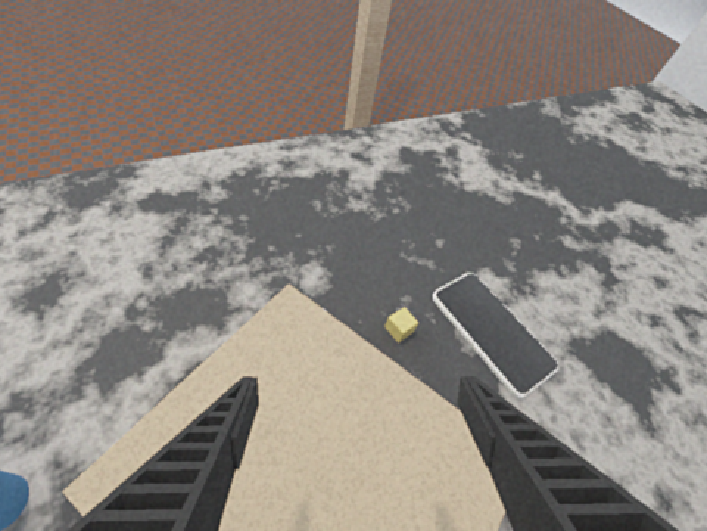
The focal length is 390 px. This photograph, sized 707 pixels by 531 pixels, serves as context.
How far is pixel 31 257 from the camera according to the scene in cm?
42.7

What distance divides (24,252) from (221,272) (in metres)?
0.215

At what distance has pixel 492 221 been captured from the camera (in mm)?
556

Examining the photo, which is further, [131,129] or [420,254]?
[131,129]

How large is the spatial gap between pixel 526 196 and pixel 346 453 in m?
0.486

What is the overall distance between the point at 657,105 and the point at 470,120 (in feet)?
1.538

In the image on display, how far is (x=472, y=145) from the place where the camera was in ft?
2.169

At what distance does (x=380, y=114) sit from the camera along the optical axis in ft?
7.517

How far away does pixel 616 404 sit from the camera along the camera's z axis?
1.357 ft

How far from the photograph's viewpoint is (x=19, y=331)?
378mm

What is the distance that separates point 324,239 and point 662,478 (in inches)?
16.87

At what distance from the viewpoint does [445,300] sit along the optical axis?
1.492 ft

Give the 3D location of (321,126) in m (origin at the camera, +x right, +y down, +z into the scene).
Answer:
(-0.173, -0.772, 2.148)

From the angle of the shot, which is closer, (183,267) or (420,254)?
(183,267)

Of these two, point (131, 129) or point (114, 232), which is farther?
point (131, 129)

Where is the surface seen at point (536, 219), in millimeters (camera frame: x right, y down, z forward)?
(271, -68, 572)

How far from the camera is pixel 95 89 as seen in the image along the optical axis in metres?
2.081

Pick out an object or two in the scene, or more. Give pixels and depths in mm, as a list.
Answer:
- block [401, 325]: 410 mm
- box [320, 435]: 279 mm
- phone [497, 335]: 435 mm
